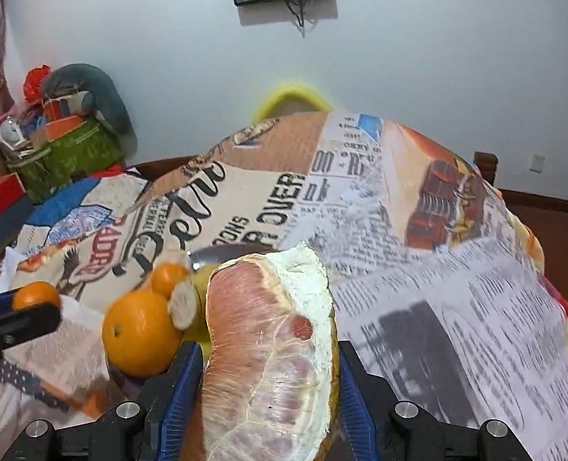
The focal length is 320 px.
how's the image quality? evenly lit but a bit soft and low-res
which of the spot at <485, 123> and the spot at <138, 410> does the camera see from farther away spot at <485, 123>
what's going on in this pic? A gripper's fingers are around a big peeled citrus wedge, with other fruit just behind it and a bed with a newspaper-print cover in the background.
What's the camera depth reading for the spot at <287, 186>? In cm, please. Leave out the unit. 48.2
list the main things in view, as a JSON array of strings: ["peeled citrus wedge", "black and blue gripper fingers", "orange fruits", "bed with newspaper-print cover", "pile of colourful items", "pale wall", "yellow arched object", "wall socket or switch"]
